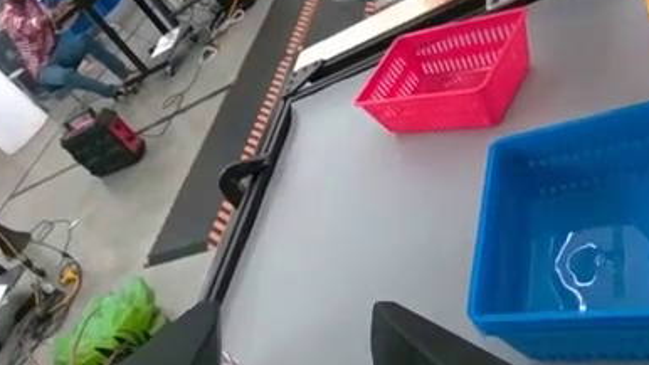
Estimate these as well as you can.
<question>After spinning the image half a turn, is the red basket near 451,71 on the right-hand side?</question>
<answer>no</answer>
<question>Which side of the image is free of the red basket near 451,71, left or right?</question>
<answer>left</answer>
